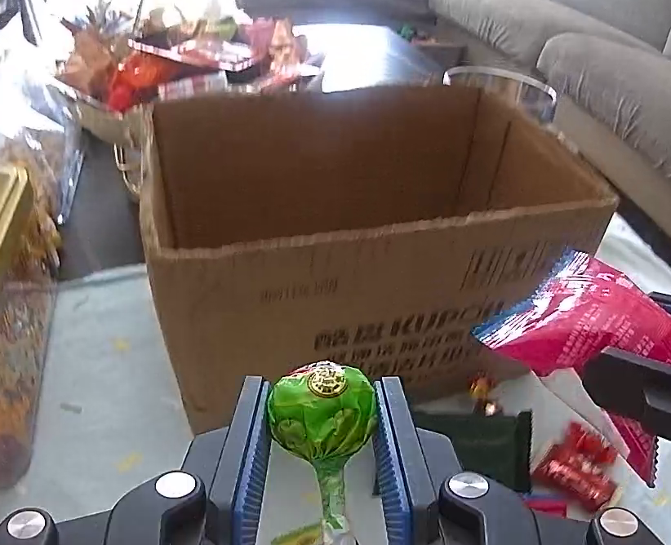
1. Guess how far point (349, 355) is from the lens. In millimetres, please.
That's 244 millimetres.
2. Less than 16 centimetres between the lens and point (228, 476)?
yes
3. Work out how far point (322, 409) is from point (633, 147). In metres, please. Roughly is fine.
The distance is about 1.11 metres.
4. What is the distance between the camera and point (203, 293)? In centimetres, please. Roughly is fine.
Roughly 19 centimetres.
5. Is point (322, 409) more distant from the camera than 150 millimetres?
no
